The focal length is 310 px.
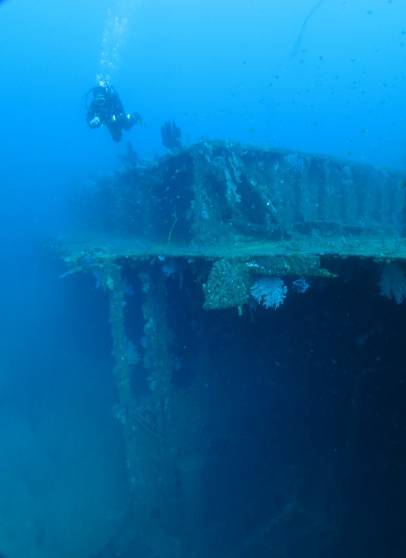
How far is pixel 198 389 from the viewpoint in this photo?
4289mm

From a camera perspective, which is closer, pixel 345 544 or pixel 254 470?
pixel 345 544

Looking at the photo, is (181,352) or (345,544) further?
(181,352)

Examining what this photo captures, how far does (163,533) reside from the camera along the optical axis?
4508 millimetres

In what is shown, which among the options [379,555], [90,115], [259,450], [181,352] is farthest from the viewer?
[90,115]

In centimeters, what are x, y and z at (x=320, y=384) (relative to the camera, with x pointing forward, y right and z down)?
(281, 107, 96)

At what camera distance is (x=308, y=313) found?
2.75 meters

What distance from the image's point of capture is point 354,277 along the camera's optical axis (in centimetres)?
231

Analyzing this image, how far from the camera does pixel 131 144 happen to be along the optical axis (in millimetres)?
11828

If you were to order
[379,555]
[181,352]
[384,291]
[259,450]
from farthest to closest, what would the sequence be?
[181,352], [259,450], [379,555], [384,291]

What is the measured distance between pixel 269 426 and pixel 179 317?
177cm

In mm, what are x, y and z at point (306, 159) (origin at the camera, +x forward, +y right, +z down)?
(6297, 2125, -2455)

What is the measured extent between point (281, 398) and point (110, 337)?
4417 mm

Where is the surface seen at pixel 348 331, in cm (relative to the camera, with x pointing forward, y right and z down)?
(249, 118, 43)

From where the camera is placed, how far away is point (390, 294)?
208 centimetres

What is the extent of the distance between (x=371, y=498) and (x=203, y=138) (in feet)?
18.4

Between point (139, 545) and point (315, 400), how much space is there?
3917 millimetres

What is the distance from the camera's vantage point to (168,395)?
4.45m

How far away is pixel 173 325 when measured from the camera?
4.40 m

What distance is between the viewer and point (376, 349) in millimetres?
2336

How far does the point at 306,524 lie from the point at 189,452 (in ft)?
5.66

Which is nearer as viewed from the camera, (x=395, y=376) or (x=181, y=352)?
(x=395, y=376)

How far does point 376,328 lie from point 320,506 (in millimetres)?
2151
